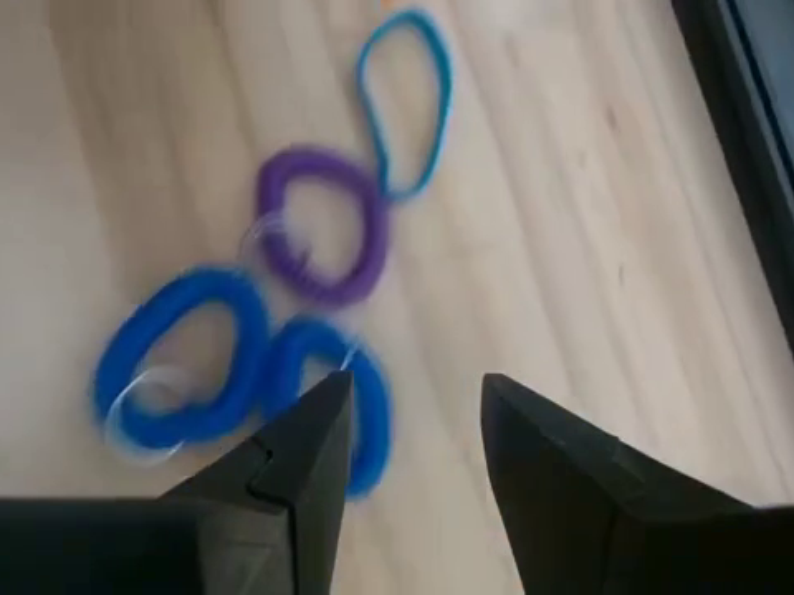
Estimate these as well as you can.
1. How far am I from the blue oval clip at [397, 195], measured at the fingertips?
around 10.3 cm
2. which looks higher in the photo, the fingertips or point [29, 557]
the fingertips
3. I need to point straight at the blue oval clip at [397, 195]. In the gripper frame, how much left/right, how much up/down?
left by 0.3 cm; up by 2.3 cm
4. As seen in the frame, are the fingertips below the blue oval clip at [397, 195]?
yes
